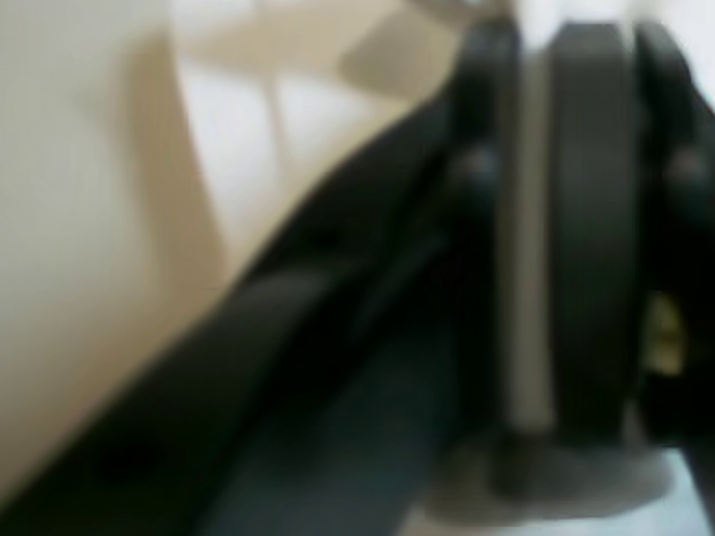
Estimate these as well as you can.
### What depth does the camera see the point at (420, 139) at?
10.2cm

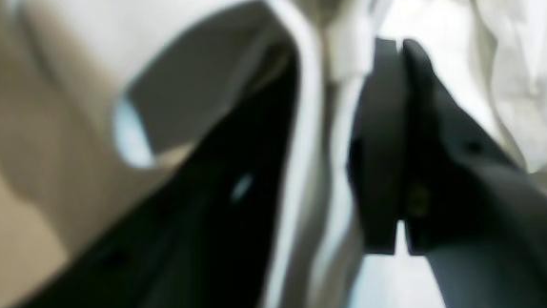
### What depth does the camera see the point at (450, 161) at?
7.9cm

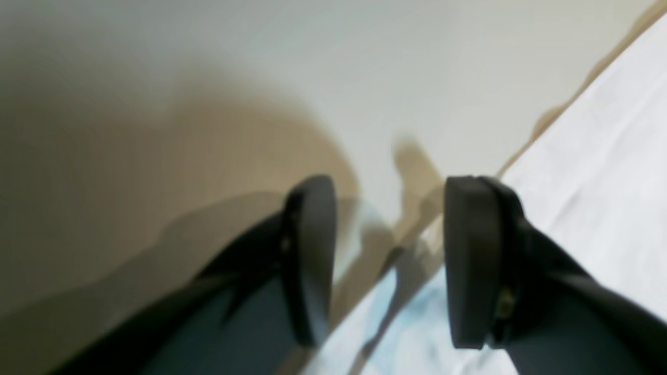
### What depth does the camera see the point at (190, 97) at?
14.5cm

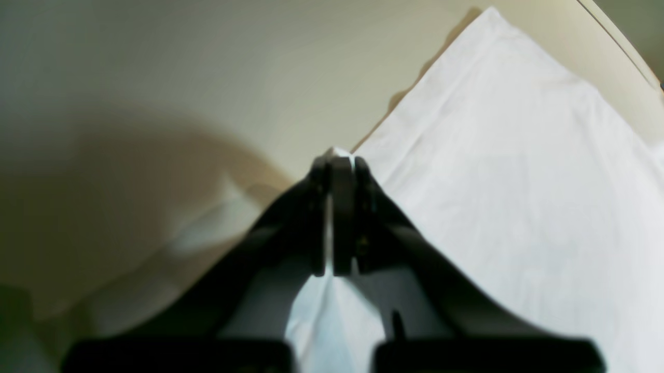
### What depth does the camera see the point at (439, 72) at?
25.3cm

